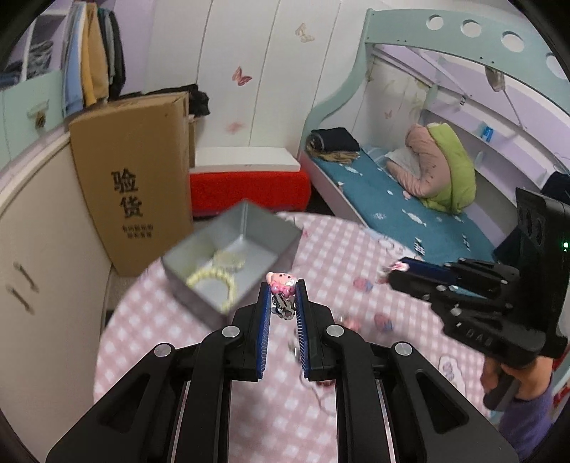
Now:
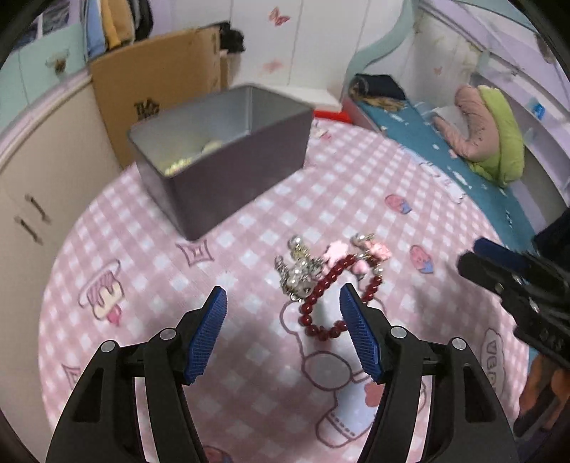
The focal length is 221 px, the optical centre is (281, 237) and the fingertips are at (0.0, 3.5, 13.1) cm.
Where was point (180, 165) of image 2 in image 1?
[198, 274]
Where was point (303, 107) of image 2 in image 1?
[295, 230]
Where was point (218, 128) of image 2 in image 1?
[221, 238]
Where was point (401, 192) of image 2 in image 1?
[364, 274]
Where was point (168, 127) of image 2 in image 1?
[187, 248]
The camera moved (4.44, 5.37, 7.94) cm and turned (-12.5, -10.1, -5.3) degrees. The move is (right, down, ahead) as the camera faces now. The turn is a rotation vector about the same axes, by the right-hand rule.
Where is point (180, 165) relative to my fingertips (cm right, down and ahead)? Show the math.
Match in image 1: (198, 274)
Lens distortion: too large to triangulate
Depth: about 20.3 cm
Right of the camera: about -10.4 cm
Down from the camera: about -7.4 cm
Offset = (right, down, depth) - fingertips = (-10.4, -7.4, 20.3) - (0.0, 3.5, 13.1) = (-10.4, -10.9, 7.2) cm
Between the fingers? no
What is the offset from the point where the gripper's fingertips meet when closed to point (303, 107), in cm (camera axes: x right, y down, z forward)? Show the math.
Match in image 1: (295, 230)
Lens distortion: too large to triangulate
Depth: about 17.7 cm
Right of the camera: about 2.1 cm
Down from the camera: about -12.0 cm
Offset = (right, down, depth) - fingertips = (2.1, -12.0, 17.7) - (0.0, 3.5, 13.1) = (2.1, -15.5, 4.6) cm
Between the fingers? no
